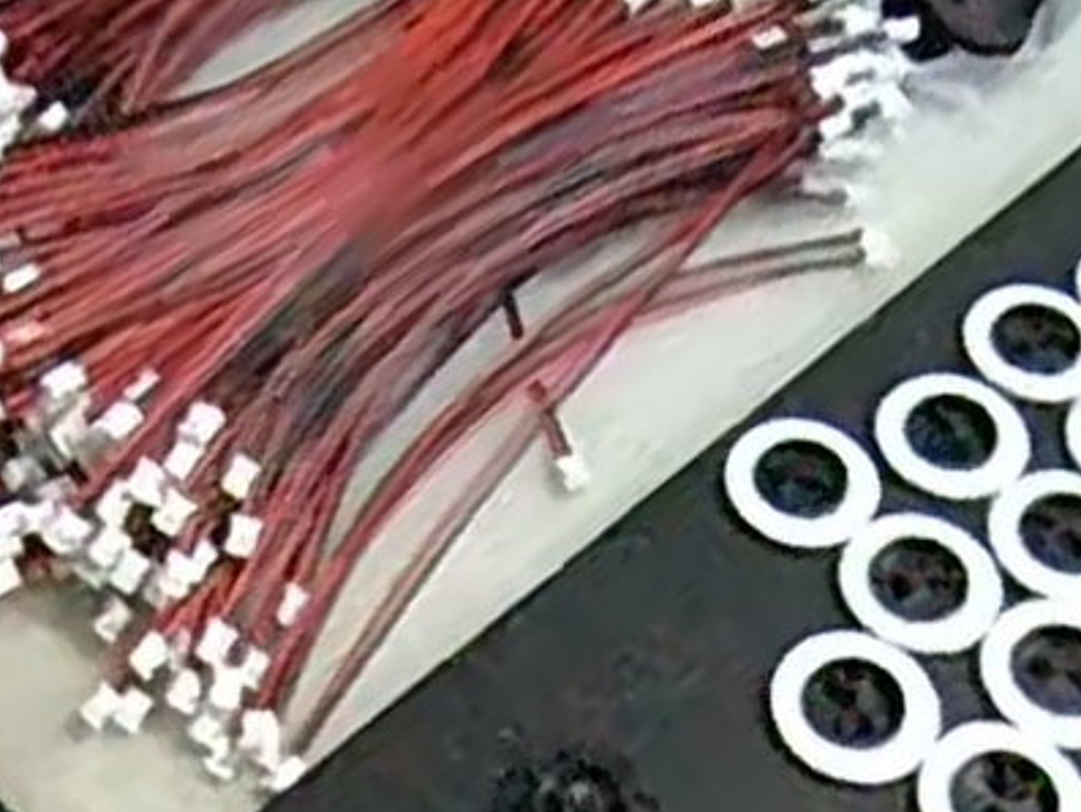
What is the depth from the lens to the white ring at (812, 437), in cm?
36.6
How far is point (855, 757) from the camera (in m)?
0.334
